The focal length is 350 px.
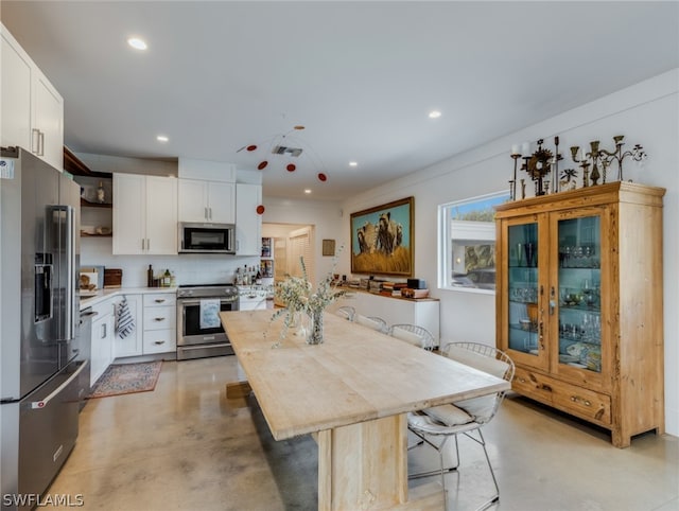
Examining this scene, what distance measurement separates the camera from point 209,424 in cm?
276

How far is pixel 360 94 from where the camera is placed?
2928mm

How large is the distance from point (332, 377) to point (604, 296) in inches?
87.2

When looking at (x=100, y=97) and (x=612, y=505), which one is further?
(x=100, y=97)

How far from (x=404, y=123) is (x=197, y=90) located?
1939 millimetres

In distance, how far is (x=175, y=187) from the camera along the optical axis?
480 cm

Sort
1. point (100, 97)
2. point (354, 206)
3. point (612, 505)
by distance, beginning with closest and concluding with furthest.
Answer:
1. point (612, 505)
2. point (100, 97)
3. point (354, 206)

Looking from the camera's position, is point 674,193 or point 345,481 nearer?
point 345,481

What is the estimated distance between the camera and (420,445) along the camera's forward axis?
8.07ft

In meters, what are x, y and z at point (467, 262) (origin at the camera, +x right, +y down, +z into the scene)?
(1.72, 0.09, 4.69)

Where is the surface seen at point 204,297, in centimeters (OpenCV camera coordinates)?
(-180, 56, 463)

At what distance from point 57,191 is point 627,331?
3819 mm

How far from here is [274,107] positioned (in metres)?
3.16

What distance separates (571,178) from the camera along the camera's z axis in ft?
10.5

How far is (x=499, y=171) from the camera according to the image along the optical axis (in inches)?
157

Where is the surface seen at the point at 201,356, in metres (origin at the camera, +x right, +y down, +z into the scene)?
(-1.85, 1.35, 4.66)

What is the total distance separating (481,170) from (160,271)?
4549 millimetres

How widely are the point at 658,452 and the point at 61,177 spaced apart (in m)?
4.26

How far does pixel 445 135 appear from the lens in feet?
12.5

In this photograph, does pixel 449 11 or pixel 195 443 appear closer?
pixel 449 11

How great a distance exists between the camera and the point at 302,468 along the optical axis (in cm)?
219

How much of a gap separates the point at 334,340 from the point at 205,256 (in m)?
3.60

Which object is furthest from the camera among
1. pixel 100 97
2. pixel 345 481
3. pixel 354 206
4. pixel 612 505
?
pixel 354 206
